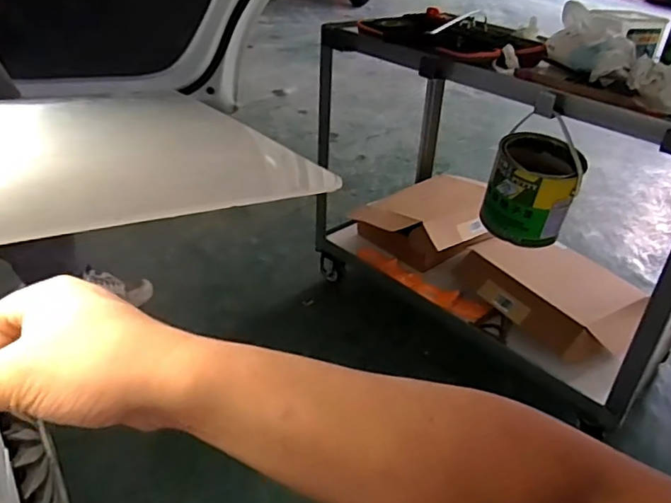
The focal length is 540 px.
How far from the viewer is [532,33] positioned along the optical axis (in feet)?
3.884

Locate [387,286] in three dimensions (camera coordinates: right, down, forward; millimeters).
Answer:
(138, 91, 1402)

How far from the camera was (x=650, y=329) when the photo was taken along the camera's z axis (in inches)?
34.56

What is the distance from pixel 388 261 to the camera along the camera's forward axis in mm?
1417

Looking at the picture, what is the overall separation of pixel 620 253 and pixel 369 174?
101.1cm

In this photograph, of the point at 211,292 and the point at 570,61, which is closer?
the point at 570,61

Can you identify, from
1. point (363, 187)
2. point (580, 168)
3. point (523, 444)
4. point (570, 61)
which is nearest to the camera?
point (523, 444)

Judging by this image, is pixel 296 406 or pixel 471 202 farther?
pixel 471 202

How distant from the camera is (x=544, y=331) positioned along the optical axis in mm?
1130

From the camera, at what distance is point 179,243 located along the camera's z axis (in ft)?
5.888

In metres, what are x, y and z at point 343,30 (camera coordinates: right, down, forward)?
(0.021, -0.491, 1.213)

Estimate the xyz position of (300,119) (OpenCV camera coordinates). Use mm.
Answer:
(-159, -628, 2629)

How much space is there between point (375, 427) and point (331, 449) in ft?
0.088

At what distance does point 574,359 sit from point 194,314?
966mm

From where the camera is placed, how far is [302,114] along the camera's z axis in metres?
2.681

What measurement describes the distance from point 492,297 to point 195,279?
816 millimetres

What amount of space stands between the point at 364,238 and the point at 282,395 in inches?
46.82

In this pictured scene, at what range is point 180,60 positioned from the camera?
144.9 cm

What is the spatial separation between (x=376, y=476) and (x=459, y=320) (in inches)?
38.95

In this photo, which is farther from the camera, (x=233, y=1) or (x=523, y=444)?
(x=233, y=1)

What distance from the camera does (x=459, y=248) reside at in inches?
52.85

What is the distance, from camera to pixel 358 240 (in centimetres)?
147.6

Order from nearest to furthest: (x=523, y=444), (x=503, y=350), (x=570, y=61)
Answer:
(x=523, y=444) < (x=570, y=61) < (x=503, y=350)
